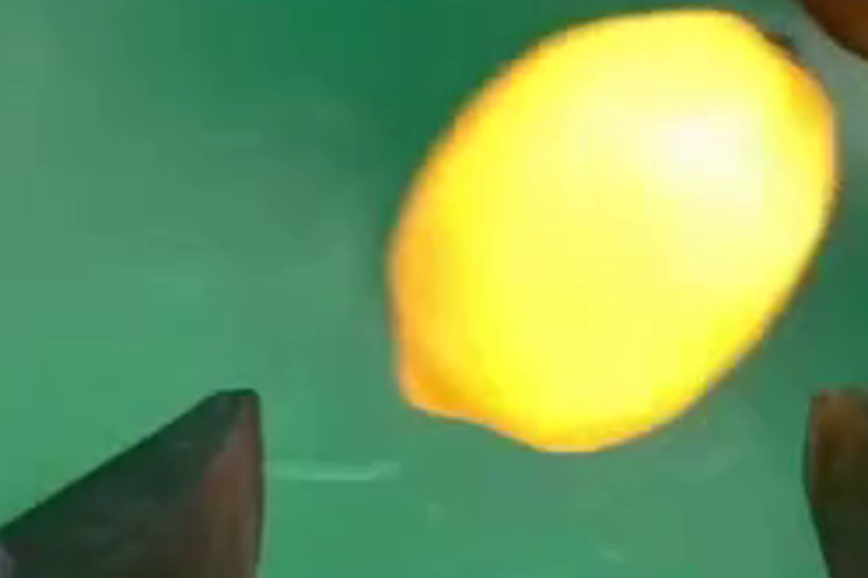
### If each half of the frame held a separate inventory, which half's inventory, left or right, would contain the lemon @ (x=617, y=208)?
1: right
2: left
1: right

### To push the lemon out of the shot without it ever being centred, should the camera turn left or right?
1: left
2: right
1: left

